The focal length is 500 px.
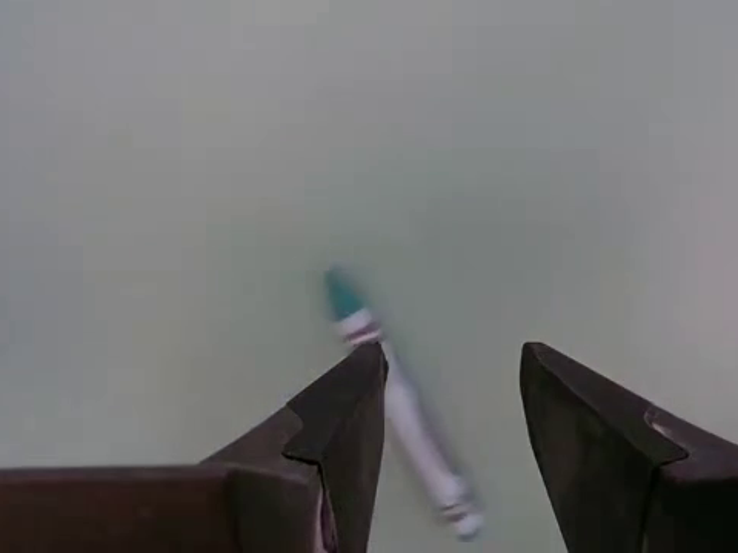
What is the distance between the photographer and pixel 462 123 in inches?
5.06

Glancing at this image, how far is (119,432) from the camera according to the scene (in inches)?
5.63

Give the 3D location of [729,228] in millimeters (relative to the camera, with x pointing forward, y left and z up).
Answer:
(141, -108, 15)

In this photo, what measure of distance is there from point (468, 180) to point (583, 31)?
0.048 metres

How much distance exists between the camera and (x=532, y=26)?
0.124m

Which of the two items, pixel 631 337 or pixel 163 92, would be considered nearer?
pixel 163 92

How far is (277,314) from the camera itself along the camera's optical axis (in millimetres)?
138

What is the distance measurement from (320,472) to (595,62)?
0.405 ft

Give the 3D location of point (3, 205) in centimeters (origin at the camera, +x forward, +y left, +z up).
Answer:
(12.6, 8.8, 1.7)

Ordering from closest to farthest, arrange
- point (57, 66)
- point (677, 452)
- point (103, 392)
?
point (677, 452)
point (57, 66)
point (103, 392)

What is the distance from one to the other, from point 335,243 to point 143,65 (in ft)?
0.202

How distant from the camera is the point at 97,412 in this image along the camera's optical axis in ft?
0.463

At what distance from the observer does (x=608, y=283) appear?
0.142 meters

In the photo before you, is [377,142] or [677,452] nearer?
[677,452]

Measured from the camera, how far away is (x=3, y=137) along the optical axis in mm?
123

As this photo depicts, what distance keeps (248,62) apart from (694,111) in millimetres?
120

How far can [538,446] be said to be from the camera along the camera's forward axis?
9.3 cm
